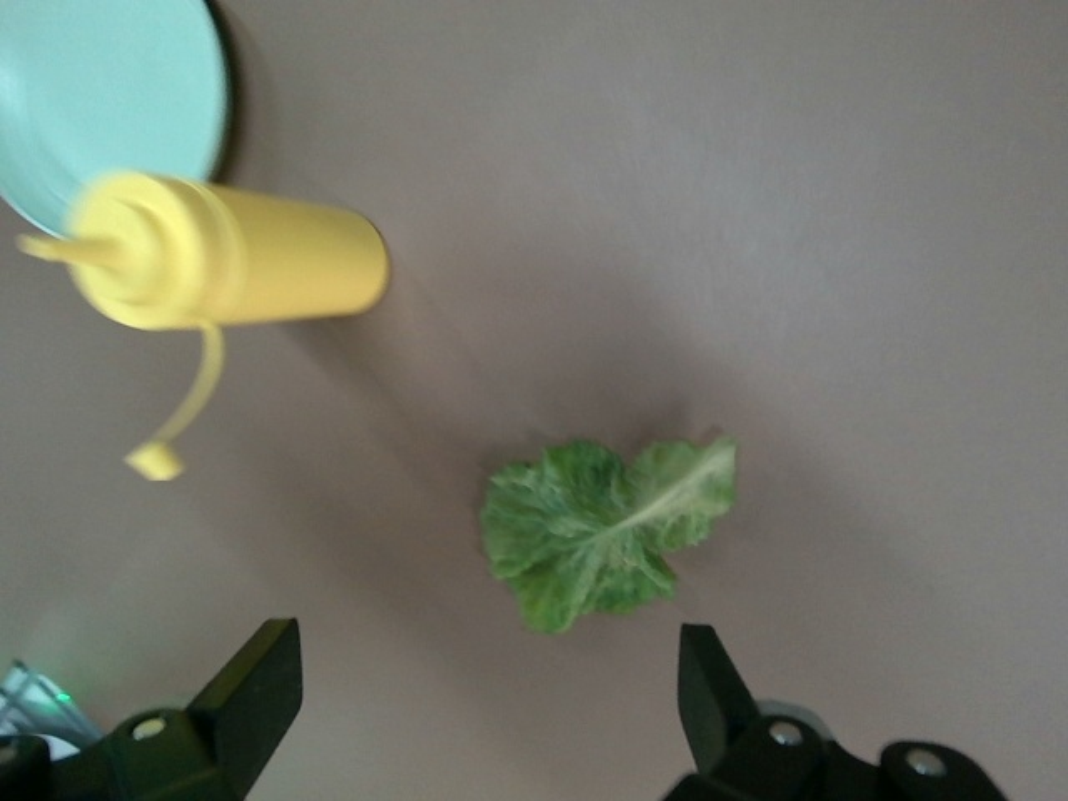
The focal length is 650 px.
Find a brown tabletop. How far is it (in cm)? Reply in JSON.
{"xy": [751, 252], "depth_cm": 35.3}
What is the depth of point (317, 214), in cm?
34.4
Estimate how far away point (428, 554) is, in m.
0.433
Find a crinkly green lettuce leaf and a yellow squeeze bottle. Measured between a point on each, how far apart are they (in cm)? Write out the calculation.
Crinkly green lettuce leaf: at (604, 531), depth ≈ 38.1 cm
Yellow squeeze bottle: at (226, 256), depth ≈ 26.2 cm
Offset in the image plane ≈ 21.5 cm
Depth offset = 38.1 − 26.2 = 11.9 cm
Distance = √(offset in the image plane² + depth offset²) = √(21.5² + 11.9²) = 24.6 cm
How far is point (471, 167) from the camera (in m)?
0.379
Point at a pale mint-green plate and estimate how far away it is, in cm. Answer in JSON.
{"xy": [102, 102], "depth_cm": 41.8}
